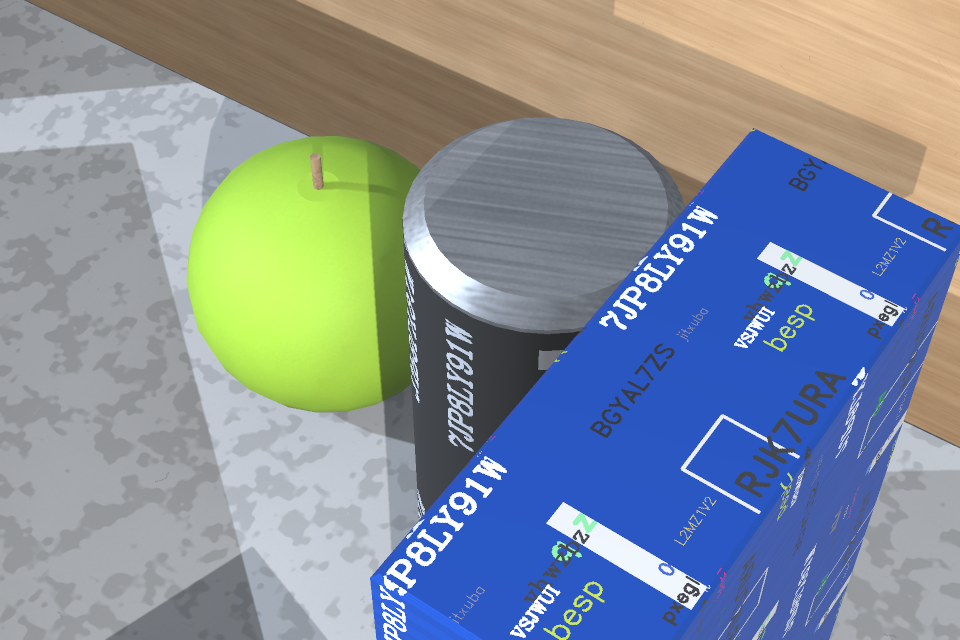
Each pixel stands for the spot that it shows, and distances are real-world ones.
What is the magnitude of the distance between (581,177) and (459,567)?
12.2 centimetres

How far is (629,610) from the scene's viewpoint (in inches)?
8.10

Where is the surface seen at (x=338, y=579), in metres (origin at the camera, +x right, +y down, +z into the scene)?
(-0.035, 0.064, 0.415)

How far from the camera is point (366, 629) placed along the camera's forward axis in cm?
40.7

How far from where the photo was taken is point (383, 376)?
414 mm

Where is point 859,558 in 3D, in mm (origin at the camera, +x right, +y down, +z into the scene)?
(94, 59, 419)

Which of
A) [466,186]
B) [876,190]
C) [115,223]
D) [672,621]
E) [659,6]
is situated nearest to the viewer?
[672,621]

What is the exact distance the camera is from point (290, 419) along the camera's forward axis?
0.445 meters

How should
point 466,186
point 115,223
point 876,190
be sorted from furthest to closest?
point 115,223
point 466,186
point 876,190

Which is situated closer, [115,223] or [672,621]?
[672,621]

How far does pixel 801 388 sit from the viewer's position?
226 millimetres

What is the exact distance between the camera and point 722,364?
0.229 meters

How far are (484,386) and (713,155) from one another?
658 mm

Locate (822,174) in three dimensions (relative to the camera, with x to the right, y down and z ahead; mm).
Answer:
(51, -22, 251)

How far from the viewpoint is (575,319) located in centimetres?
29.8

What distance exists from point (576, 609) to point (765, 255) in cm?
6.4

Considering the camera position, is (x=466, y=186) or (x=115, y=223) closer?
(x=466, y=186)

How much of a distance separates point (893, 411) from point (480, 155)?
9.5 centimetres

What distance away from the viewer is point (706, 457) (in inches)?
8.65

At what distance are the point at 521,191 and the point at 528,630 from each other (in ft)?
0.411

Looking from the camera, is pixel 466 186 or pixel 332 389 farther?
pixel 332 389

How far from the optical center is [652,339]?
0.760 ft

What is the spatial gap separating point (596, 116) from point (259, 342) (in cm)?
60.5
